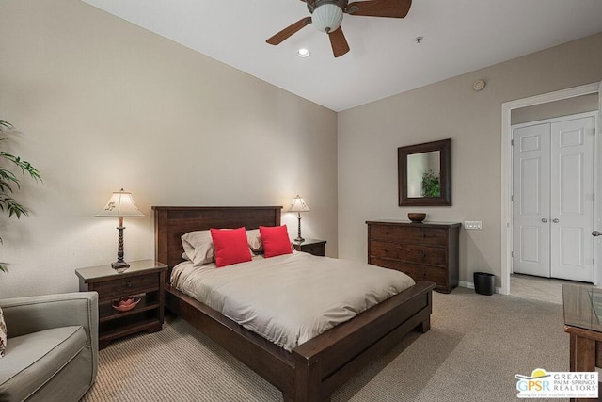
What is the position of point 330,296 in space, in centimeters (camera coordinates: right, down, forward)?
(20, 65, 186)

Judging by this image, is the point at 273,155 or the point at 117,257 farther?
the point at 273,155

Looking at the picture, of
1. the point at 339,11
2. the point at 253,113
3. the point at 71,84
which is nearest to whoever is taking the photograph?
the point at 339,11

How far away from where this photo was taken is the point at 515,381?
1.78 metres

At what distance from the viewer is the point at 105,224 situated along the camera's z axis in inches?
102

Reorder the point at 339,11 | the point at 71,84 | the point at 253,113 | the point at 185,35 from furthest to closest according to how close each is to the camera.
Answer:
the point at 253,113 → the point at 185,35 → the point at 71,84 → the point at 339,11

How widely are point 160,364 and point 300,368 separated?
1257 millimetres

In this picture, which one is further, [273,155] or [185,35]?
[273,155]

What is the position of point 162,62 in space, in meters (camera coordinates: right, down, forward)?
(-1.52, -1.52, 2.97)

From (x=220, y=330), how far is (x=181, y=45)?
3066mm

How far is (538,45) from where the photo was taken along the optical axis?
3.14 meters

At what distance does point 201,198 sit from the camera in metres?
3.29

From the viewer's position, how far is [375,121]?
15.7ft

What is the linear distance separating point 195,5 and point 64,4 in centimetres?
112

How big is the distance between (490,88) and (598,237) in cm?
212

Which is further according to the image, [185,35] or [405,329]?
[185,35]

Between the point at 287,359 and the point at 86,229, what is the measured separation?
2.21 meters

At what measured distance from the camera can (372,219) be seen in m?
4.79

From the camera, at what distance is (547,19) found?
105 inches

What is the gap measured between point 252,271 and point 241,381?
864 millimetres

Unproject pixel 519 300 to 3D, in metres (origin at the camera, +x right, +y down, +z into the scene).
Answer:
(2.66, 1.21, 3.29)

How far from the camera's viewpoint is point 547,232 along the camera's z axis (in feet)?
14.5

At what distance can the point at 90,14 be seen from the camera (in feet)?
8.27
